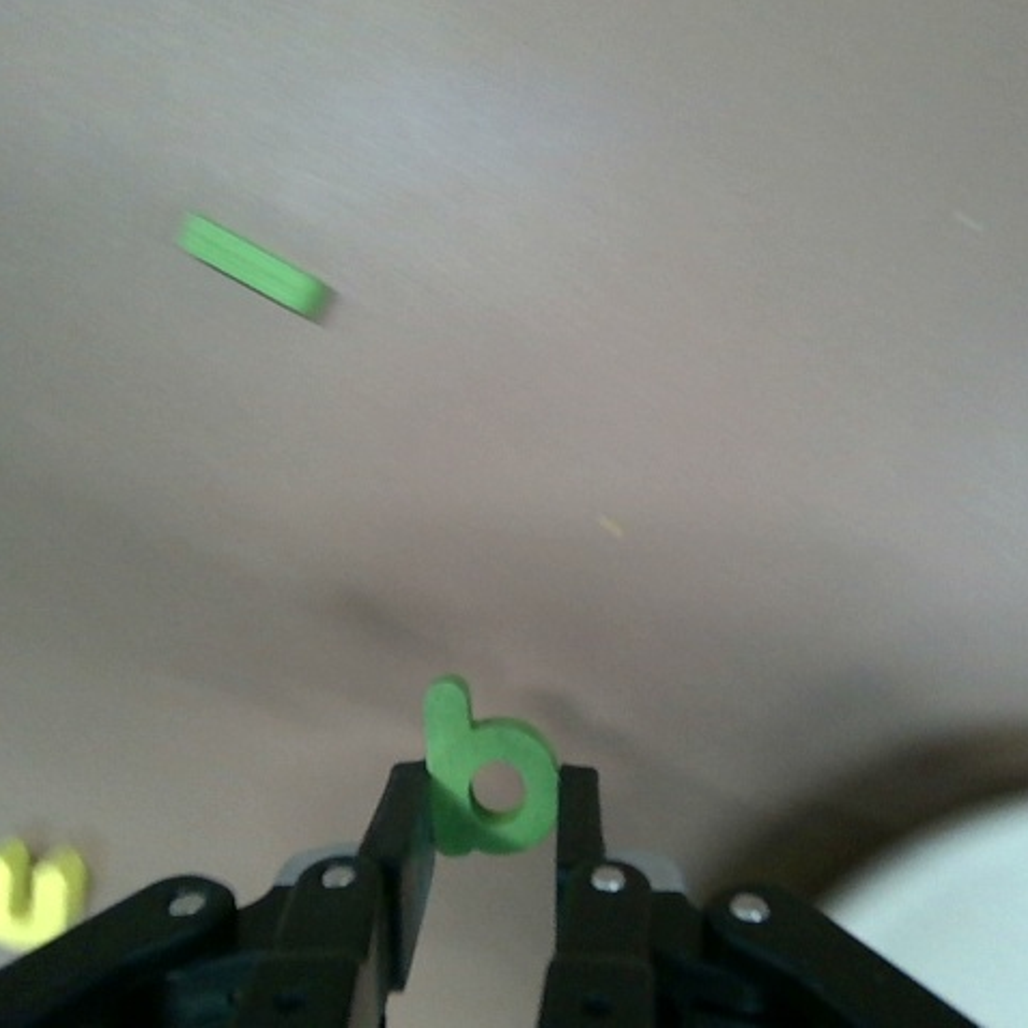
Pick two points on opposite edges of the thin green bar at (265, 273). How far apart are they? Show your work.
Physical size ≈ 3.3 cm
Edges: (184, 229), (322, 304)
Apparent size = √((322 - 184)² + (304 - 229)²) = 157 px
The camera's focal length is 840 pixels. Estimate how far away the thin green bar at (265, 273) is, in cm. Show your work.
Depth = focal length · physical size / apparent size = 840 · 3.3 / 157 = 17.7 cm
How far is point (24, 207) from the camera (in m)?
0.187
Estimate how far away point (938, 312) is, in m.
0.187
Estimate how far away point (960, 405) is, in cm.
19.1
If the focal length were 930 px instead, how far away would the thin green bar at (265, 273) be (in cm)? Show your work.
Depth = focal length · physical size / apparent size = 930 · 3.3 / 157 = 19.5 cm
